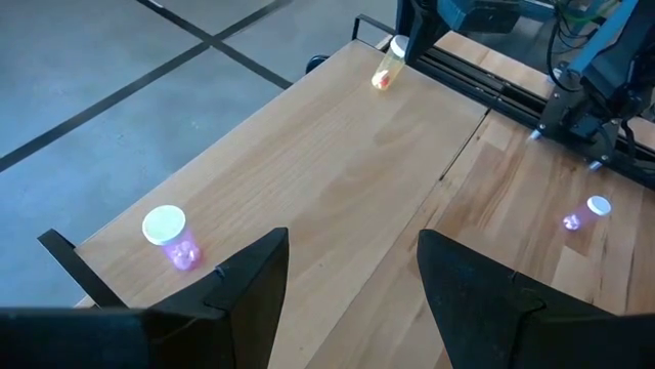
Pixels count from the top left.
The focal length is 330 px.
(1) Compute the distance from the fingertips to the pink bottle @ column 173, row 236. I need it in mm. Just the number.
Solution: 149
